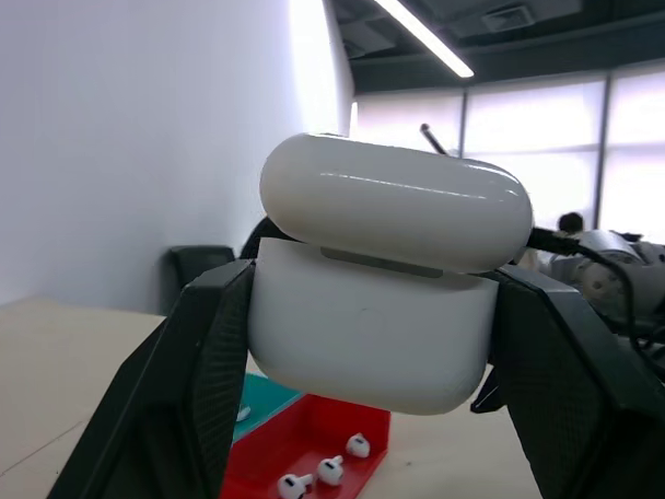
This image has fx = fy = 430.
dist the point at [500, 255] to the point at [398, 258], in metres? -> 0.018 m
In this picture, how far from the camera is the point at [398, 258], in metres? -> 0.081 m
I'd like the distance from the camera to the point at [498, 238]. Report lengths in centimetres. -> 7.4 cm
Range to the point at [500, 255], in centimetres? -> 7.5 cm
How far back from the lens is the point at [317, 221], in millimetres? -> 79 mm
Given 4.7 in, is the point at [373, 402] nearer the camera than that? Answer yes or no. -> yes
